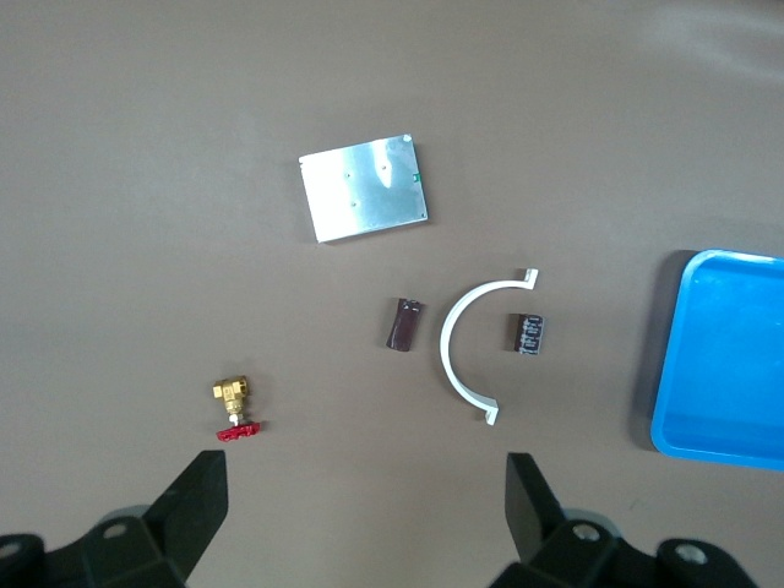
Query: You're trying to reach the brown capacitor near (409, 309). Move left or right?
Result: right
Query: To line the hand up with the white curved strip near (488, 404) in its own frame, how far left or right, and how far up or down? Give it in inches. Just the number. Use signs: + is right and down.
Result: (4.8, 4.1)
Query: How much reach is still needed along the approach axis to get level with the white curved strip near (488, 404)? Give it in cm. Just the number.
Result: 41.3
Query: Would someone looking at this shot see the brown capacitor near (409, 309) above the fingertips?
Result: yes
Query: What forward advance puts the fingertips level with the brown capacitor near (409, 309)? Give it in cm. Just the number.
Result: 41.0
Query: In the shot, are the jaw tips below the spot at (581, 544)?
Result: no
